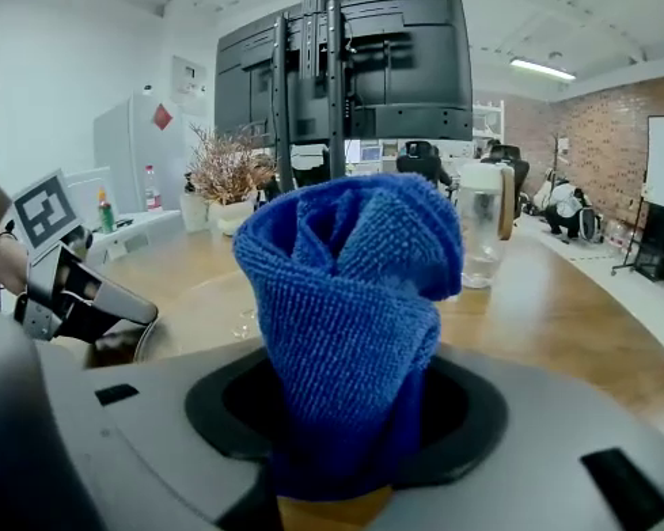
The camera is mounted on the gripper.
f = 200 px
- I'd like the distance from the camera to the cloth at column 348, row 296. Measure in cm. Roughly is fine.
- Close to 6 cm.
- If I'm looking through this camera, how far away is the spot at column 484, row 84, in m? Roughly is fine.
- I'd estimate 2.06 m.
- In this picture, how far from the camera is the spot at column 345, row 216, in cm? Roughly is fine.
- 7 cm.
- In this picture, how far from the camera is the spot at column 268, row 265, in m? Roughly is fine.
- Roughly 0.07 m.
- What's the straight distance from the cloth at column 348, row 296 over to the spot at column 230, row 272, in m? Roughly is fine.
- Close to 0.33 m.
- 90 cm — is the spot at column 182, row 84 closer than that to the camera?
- No
